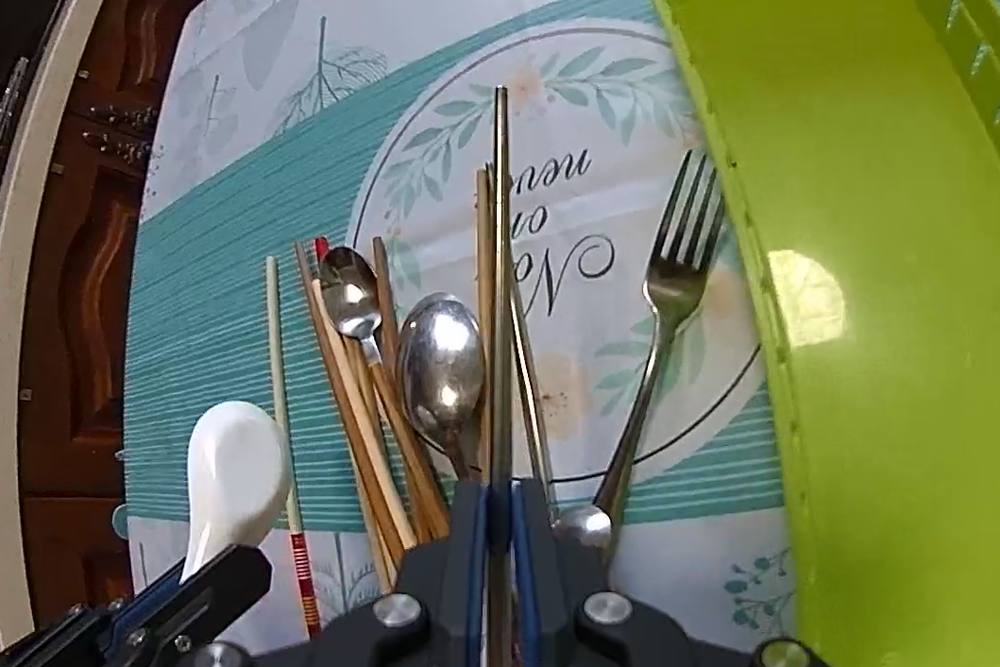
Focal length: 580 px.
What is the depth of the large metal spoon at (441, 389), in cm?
24.0
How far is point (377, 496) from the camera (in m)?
0.230
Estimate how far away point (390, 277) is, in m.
0.259
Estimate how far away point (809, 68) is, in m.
0.176
